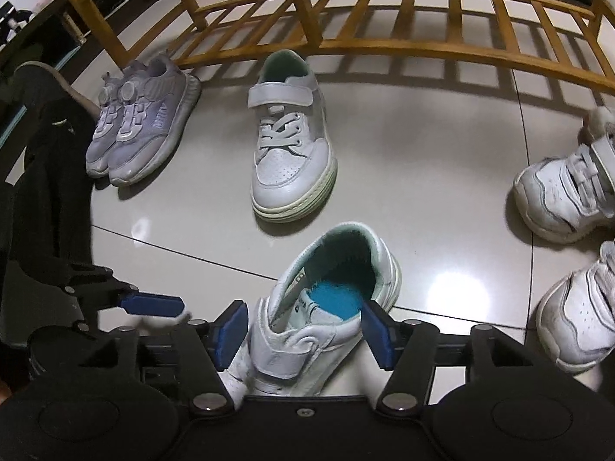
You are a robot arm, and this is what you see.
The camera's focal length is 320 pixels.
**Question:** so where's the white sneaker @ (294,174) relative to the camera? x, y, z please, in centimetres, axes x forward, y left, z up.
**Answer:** [26.6, 1.0, 4.6]

